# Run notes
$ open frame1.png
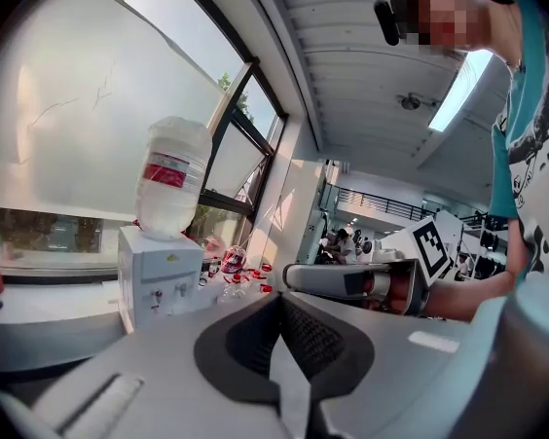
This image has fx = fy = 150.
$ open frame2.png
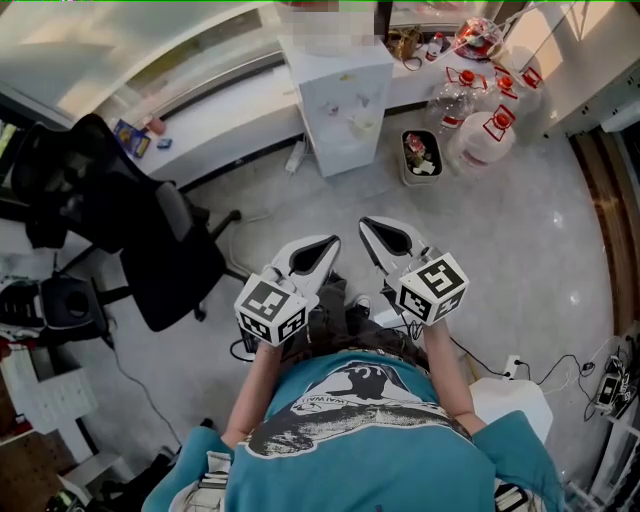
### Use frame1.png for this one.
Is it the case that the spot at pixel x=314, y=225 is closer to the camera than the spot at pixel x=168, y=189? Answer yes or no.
no

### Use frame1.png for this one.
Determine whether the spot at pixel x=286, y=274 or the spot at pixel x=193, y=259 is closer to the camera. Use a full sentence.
Measured from the camera, the closer of the spot at pixel x=286, y=274 and the spot at pixel x=193, y=259 is the spot at pixel x=286, y=274.

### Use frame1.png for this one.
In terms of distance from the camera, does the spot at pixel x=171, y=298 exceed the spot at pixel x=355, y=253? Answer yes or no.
no

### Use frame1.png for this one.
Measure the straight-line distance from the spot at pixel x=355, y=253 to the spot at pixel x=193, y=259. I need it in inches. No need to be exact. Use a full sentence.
distance from the spot at pixel x=355, y=253 to the spot at pixel x=193, y=259 is roughly 120 in

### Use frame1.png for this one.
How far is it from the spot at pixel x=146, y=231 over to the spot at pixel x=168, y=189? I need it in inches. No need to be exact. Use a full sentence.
The distance separating the spot at pixel x=146, y=231 and the spot at pixel x=168, y=189 is roughly 7 in.

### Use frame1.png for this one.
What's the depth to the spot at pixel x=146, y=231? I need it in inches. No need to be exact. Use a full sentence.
In camera coordinates, the spot at pixel x=146, y=231 has a depth of 17 in.

